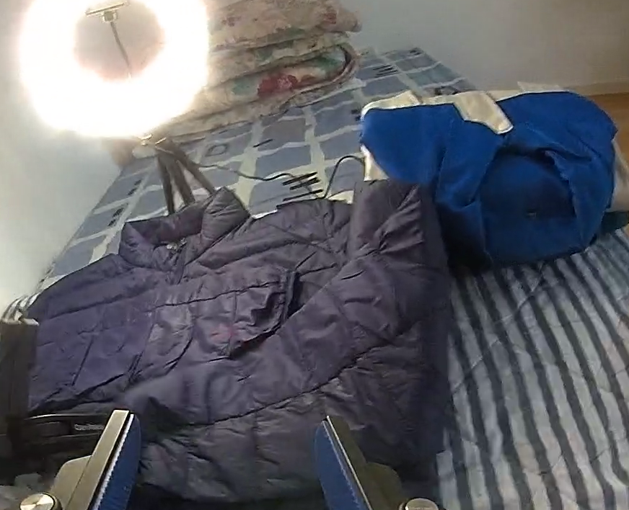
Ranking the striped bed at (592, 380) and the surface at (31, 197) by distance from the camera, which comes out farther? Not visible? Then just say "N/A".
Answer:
The surface at (31, 197)
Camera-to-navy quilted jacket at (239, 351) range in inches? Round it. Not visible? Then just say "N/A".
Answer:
17 in
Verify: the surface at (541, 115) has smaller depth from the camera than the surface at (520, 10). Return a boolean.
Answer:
True
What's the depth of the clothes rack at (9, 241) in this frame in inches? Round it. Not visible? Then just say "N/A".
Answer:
N/A
